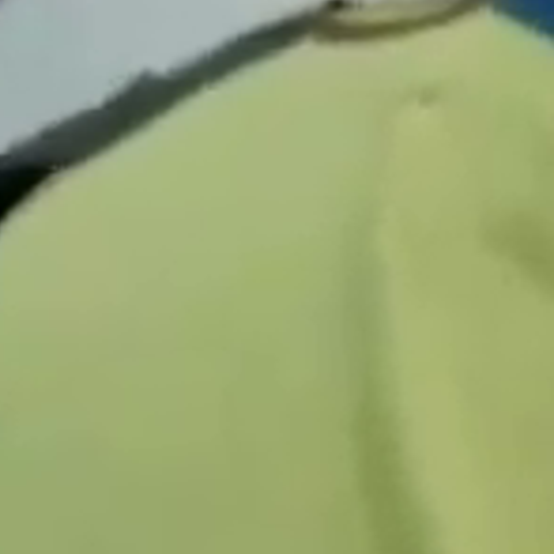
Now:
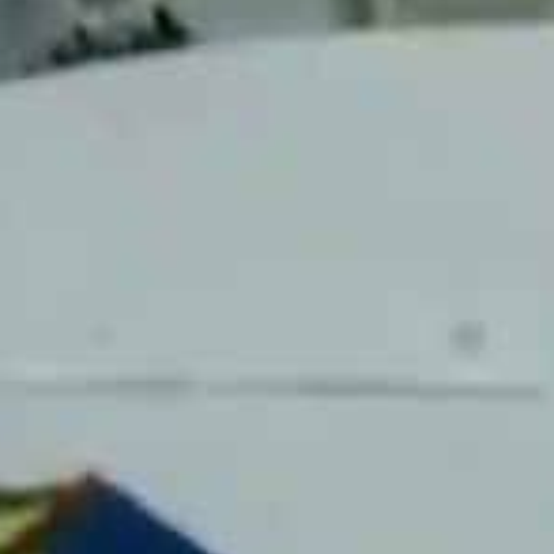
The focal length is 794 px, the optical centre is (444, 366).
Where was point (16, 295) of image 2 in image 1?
out of view
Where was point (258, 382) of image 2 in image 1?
out of view
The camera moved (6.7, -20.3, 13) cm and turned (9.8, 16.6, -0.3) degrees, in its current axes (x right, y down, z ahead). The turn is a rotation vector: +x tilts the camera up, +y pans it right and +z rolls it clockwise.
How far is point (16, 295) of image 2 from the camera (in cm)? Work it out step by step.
Match in image 1: out of view, so can't triangulate
Estimated depth: about 46.4 cm
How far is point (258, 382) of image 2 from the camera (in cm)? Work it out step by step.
Match in image 1: out of view, so can't triangulate
Estimated depth: about 37.3 cm
